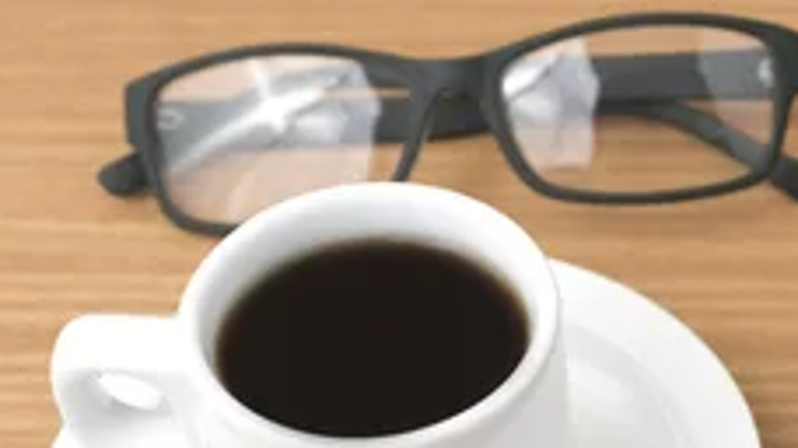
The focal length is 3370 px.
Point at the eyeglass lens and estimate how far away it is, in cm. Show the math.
Position in the image: (645, 110)
Endpoints: (505, 113), (785, 99)
Apparent size = sqrt((785 - 505)^2 + (113 - 99)^2) = 280 px
Real size ≈ 5.6 cm
Distance = focal length * real size / apparent size = 3370 * 5.6 / 280 = 67.4 cm
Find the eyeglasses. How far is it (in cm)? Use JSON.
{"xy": [512, 92], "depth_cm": 66.4}
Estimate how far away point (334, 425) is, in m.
0.547
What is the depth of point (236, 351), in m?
0.553
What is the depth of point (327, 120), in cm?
66.7
